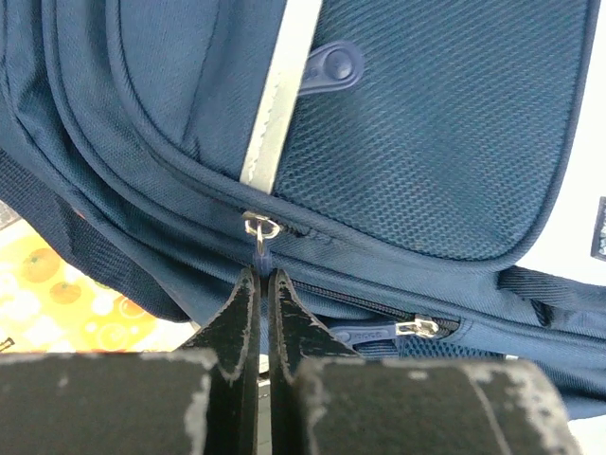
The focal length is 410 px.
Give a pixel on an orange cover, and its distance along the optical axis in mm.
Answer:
(44, 293), 198 mm

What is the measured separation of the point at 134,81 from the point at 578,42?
168 millimetres

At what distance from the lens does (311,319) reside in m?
0.099

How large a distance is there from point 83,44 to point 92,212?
60 millimetres

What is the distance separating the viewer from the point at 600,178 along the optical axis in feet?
0.599

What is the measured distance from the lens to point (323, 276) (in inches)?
6.38

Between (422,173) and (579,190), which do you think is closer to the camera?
(422,173)

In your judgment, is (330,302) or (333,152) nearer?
(333,152)

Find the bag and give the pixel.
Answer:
(432, 142)

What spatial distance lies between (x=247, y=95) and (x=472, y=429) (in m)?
0.117

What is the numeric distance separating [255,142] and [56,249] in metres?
0.126

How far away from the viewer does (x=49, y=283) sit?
0.198 metres

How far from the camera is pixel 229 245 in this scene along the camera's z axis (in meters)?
0.156

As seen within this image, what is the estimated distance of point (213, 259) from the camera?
0.530 ft

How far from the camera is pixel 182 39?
0.130m

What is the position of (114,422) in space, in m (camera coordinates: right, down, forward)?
(-0.014, 0.015, 0.030)

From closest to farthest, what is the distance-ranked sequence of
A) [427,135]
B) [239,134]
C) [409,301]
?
[239,134] < [427,135] < [409,301]

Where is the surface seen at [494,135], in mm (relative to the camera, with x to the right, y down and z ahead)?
(72, -35, 160)

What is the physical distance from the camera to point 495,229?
0.164 m
